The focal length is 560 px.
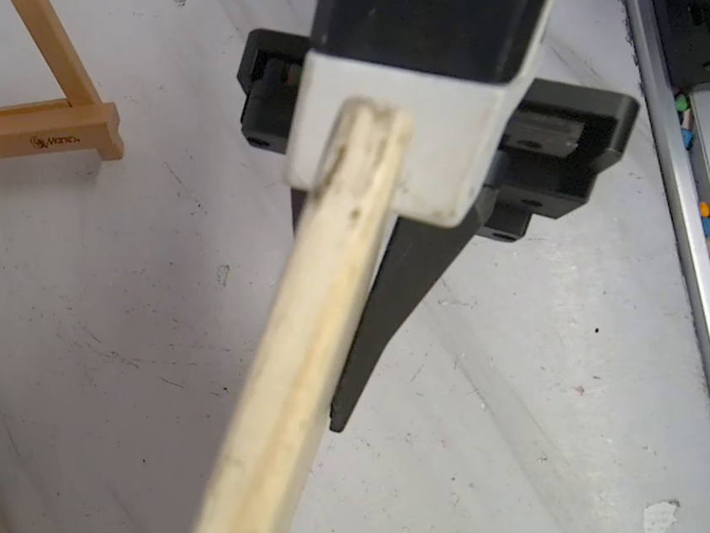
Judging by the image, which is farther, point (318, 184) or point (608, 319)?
point (608, 319)

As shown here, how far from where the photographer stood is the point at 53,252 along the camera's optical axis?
407mm

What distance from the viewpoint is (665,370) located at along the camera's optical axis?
40.6 centimetres

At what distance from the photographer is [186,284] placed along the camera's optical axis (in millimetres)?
404

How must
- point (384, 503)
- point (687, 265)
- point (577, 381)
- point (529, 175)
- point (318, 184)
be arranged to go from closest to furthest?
1. point (318, 184)
2. point (529, 175)
3. point (384, 503)
4. point (577, 381)
5. point (687, 265)

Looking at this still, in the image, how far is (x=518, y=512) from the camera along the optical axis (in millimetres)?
377

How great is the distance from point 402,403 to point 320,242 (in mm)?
314

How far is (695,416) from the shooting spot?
0.399 m

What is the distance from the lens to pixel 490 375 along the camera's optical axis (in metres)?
0.399

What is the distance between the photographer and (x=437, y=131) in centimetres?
9.4

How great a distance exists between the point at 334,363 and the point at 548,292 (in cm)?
34.8

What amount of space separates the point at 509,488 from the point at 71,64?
1.259 feet

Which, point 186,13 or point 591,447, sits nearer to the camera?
point 591,447

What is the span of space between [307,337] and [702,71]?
0.440 meters

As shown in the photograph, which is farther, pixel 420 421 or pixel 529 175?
pixel 420 421

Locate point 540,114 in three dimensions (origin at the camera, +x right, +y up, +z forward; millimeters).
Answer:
(44, 36, 175)

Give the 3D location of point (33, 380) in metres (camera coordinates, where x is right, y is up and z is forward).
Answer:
(-0.239, -0.079, 0.378)

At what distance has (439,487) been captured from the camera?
0.377m

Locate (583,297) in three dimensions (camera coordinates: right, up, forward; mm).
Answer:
(133, -21, 415)

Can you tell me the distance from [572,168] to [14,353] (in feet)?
1.243

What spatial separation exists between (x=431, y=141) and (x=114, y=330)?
35.5 cm

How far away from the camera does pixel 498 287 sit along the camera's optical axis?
41.5 centimetres

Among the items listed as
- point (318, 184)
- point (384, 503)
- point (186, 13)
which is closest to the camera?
point (318, 184)
